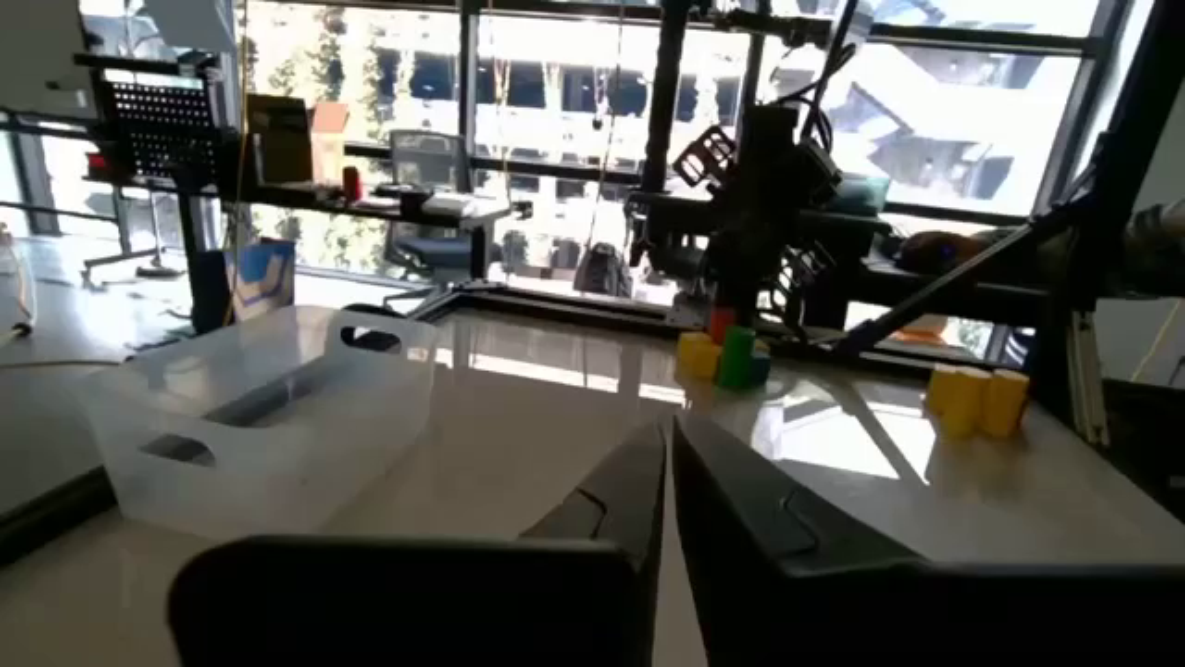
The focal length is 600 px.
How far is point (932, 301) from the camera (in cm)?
68.8
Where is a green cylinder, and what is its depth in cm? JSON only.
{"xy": [737, 336], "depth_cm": 61.5}
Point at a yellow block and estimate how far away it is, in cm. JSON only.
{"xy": [1006, 397], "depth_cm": 56.6}
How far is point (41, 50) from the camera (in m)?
3.084
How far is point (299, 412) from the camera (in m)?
0.484
